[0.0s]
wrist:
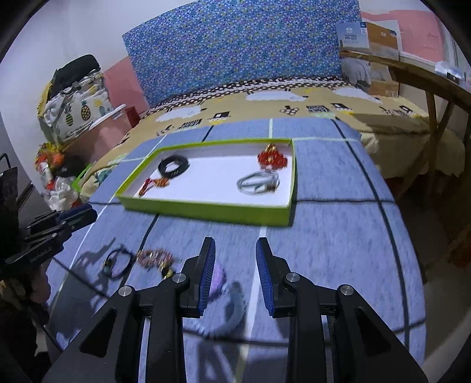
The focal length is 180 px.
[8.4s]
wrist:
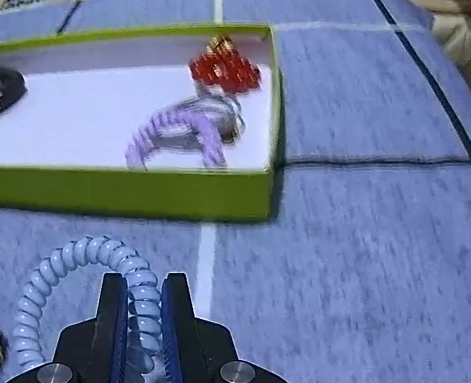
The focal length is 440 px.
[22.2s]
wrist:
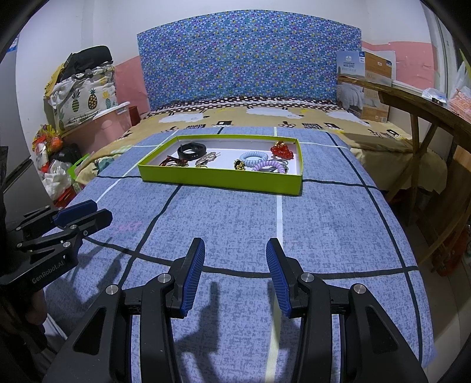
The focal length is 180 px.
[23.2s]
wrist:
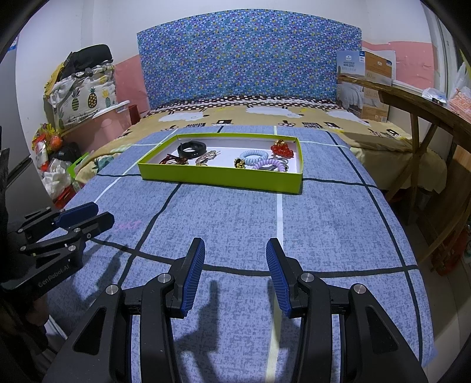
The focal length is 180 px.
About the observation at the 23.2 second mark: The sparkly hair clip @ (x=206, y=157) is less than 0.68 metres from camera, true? Yep.
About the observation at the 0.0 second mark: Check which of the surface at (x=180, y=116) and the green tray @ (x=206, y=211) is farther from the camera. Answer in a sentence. The surface at (x=180, y=116) is the more distant one.
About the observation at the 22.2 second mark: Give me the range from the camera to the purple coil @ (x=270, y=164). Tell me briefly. Around 0.284 metres.
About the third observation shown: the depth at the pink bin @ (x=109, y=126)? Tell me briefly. 0.894 metres or so.
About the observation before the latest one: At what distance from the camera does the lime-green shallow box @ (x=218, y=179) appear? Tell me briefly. 0.263 metres.
